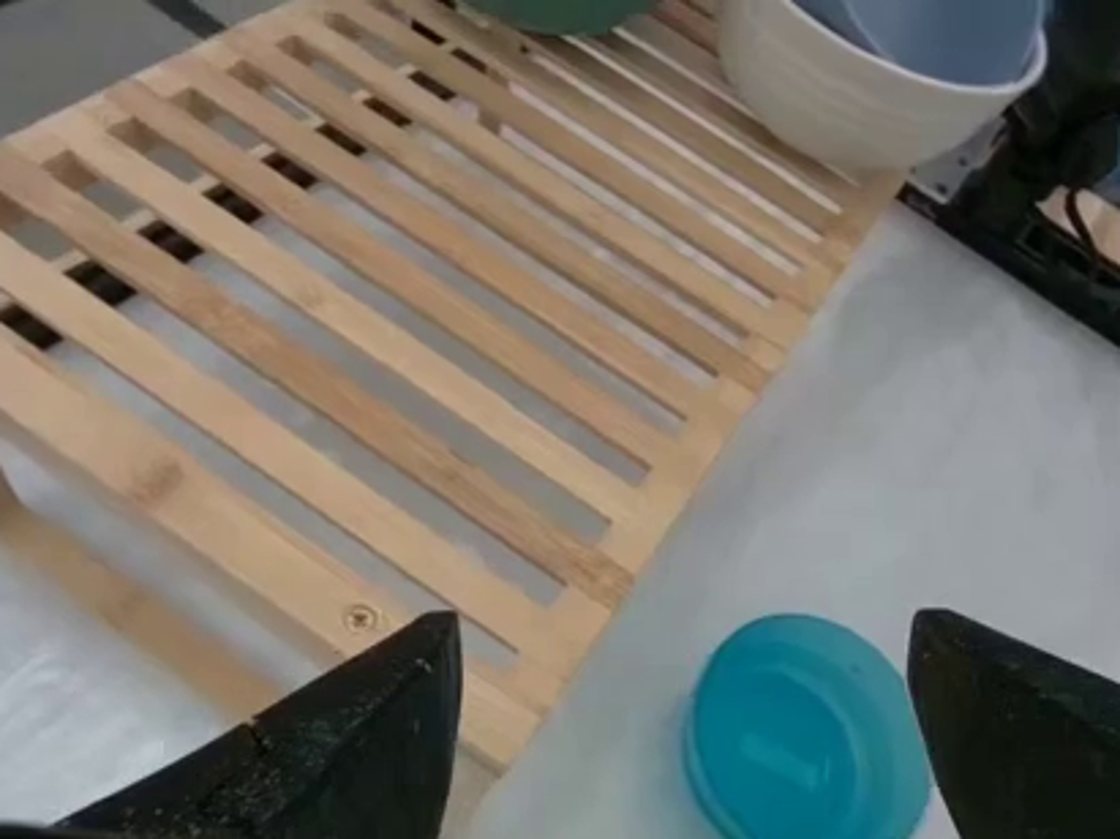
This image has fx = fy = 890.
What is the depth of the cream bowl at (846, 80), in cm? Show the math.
Real size ~ 11.9 cm
Opposite edges: (725, 71), (1000, 111)
Apparent size = sqrt((1000 - 725)**2 + (111 - 71)**2) = 278 px
Distance from the camera = focal length * real size / apparent size = 890 * 11.9 / 278 = 38.1 cm
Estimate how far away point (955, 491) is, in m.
0.586
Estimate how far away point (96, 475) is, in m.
0.241
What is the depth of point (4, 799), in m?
0.339
